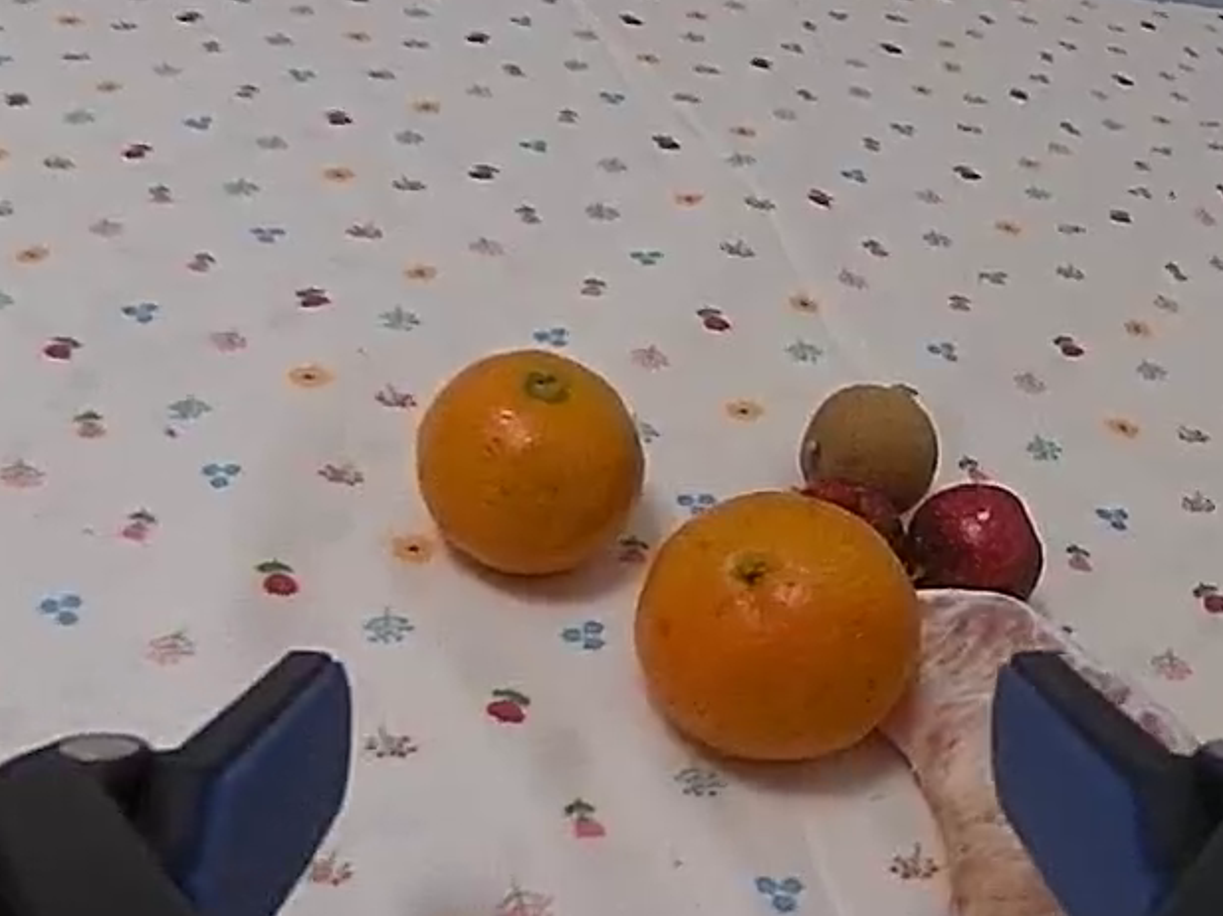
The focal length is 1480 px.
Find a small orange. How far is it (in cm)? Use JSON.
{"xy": [522, 441], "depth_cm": 23.9}
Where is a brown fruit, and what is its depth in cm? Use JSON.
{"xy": [875, 441], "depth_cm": 26.7}
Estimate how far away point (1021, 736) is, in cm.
13.3
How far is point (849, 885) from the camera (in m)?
0.21
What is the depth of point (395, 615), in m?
0.24
